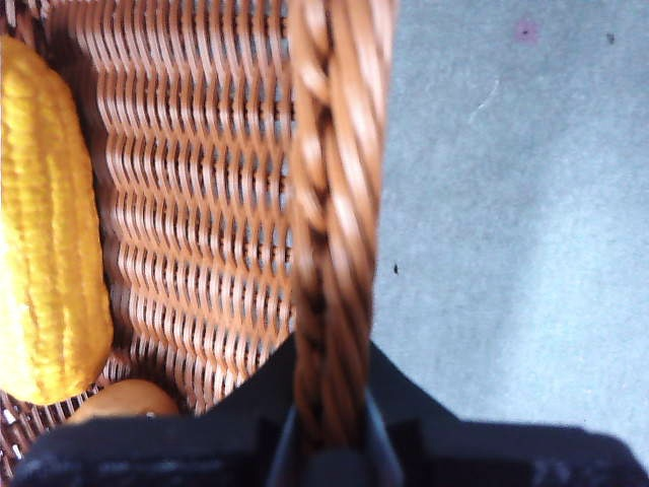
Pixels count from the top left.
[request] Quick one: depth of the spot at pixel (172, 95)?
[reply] Looking through the camera, the spot at pixel (172, 95) is about 16.7 cm away.
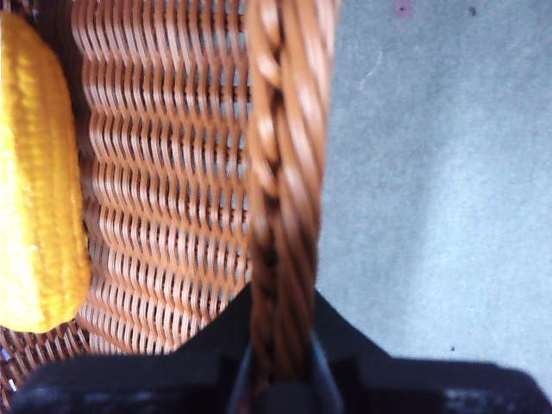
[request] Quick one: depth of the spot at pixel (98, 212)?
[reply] Looking through the camera, the spot at pixel (98, 212) is about 19.2 cm away.
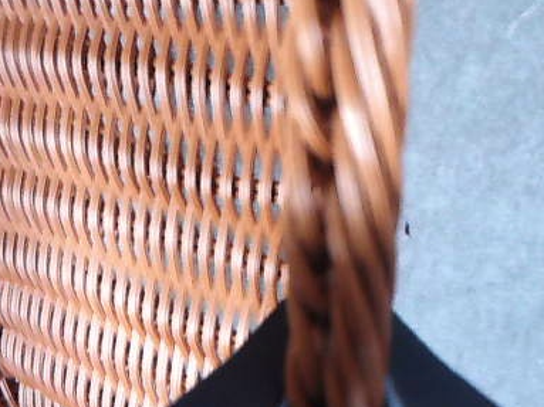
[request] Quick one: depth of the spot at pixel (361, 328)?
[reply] Looking through the camera, the spot at pixel (361, 328) is about 8.2 cm away.
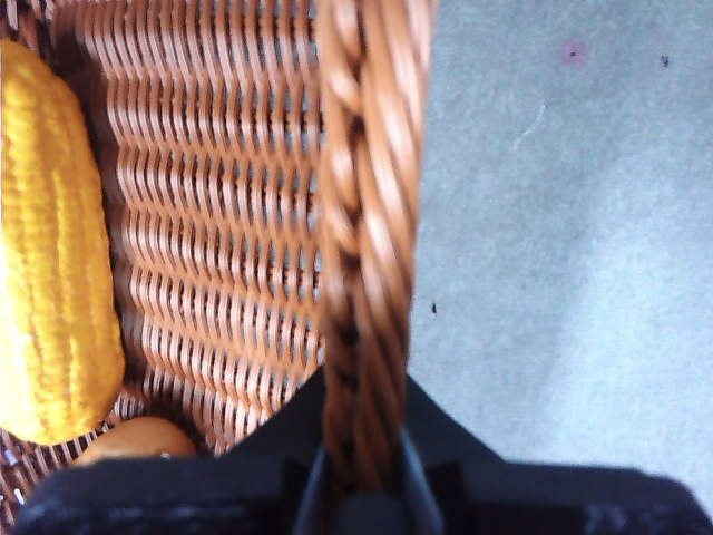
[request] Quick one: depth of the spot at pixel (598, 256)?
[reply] Looking through the camera, the spot at pixel (598, 256) is about 23.4 cm away.
